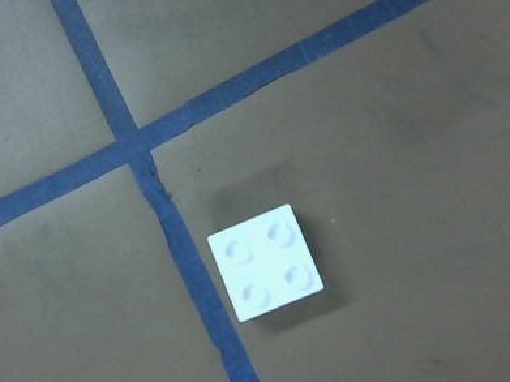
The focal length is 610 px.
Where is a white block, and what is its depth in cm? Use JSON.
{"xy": [264, 258], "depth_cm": 21.2}
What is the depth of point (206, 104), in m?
0.239
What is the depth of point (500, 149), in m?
0.223
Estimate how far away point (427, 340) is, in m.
0.219
